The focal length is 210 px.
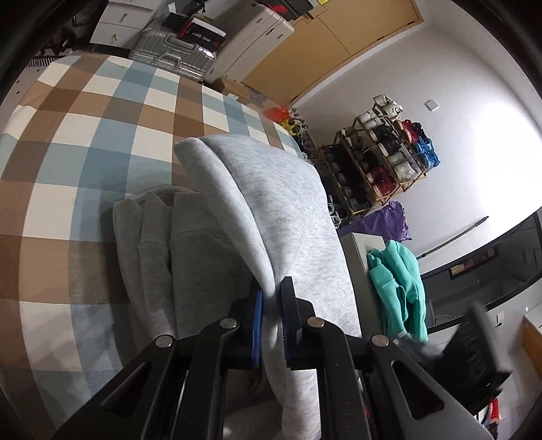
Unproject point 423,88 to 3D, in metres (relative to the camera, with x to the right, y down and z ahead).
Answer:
(1.409, -1.303, 1.196)

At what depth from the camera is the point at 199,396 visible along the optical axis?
0.04m

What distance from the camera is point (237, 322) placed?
8.2 cm

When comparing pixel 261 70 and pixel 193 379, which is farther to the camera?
pixel 261 70

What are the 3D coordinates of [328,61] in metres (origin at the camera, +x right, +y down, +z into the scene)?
(0.598, -1.755, 1.592)

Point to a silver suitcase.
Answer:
(173, 54)

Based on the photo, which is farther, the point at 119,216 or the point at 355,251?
the point at 355,251

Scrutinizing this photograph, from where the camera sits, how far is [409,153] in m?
1.21

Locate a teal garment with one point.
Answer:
(399, 288)

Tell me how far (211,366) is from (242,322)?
0.03 meters

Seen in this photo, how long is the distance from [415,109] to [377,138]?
0.61m

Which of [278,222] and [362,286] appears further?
[362,286]

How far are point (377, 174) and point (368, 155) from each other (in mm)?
191

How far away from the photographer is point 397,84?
1.38 m

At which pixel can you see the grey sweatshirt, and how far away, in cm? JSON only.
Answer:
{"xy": [277, 210], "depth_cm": 13.7}

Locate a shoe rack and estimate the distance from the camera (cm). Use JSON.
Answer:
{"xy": [376, 162], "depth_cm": 138.5}

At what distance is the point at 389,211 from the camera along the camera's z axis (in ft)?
4.23

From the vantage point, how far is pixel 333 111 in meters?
1.90

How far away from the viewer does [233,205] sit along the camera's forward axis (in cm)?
11.6

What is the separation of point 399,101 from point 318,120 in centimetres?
92.1

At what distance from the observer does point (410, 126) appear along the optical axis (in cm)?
121.4
